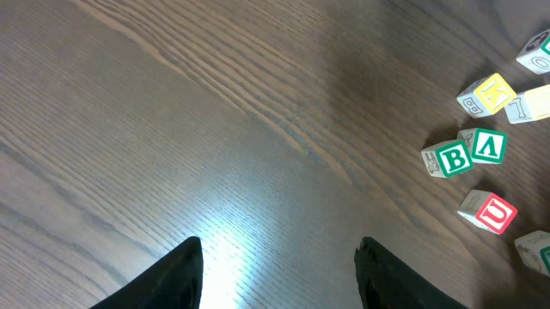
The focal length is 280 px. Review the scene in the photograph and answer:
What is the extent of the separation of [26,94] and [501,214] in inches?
20.95

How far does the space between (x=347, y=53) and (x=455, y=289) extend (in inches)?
11.08

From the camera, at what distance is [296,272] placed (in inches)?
12.07

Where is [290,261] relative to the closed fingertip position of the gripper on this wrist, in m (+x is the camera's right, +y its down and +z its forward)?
(0.016, 0.084, 0.212)

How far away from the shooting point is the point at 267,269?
30.8 centimetres

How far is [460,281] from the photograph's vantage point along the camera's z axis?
0.974 ft

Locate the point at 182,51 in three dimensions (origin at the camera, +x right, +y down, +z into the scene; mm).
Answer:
(-108, -119, 317)

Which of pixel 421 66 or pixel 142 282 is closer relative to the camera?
pixel 142 282

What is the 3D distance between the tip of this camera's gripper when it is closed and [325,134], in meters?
0.225

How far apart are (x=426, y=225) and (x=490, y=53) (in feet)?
0.648

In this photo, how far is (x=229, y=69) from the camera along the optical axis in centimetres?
31.4

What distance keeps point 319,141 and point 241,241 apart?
0.141 m

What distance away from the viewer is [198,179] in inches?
12.36

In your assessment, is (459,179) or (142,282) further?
(459,179)

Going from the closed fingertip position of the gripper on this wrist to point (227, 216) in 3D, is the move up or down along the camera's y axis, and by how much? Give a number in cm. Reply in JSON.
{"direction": "down", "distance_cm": 3.5}

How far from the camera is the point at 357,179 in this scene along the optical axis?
30.4 cm

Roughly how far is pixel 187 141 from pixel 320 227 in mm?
177

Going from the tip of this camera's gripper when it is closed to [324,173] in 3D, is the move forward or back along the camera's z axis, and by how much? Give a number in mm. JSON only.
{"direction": "forward", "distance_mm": 211}

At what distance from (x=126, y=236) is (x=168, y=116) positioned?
14.6 cm

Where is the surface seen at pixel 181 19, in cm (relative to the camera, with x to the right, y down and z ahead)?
(-10.9, -15.6, 31.8)

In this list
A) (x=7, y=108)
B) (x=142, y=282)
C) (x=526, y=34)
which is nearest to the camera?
(x=142, y=282)

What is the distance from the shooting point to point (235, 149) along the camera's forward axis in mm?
312

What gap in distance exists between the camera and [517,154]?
0.966ft

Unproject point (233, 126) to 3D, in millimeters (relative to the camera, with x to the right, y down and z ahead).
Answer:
(-49, -32, 312)

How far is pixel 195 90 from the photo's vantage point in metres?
0.315

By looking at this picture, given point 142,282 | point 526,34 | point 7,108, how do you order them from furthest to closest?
point 7,108 > point 526,34 > point 142,282

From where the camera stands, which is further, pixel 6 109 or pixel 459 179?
pixel 6 109
